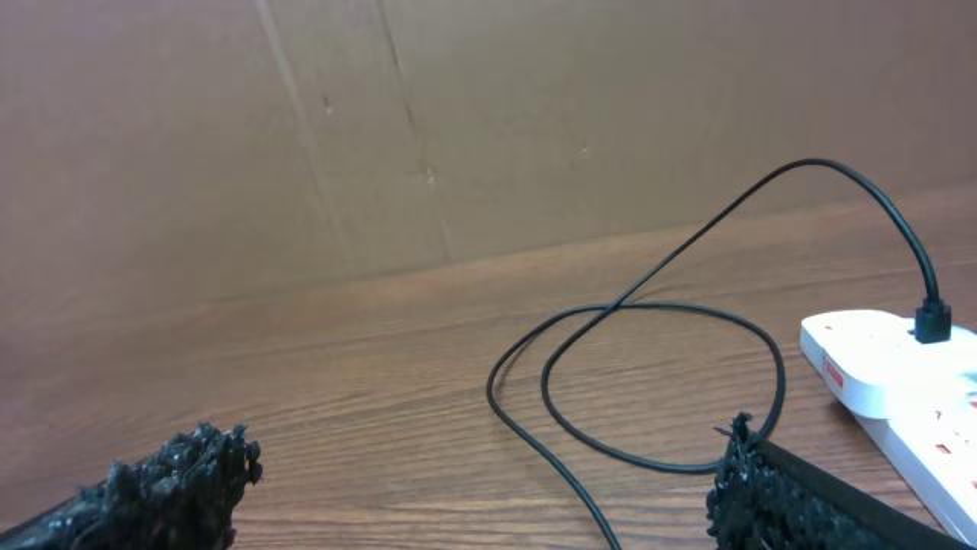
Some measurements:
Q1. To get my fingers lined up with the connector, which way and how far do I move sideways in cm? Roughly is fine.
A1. right by 23

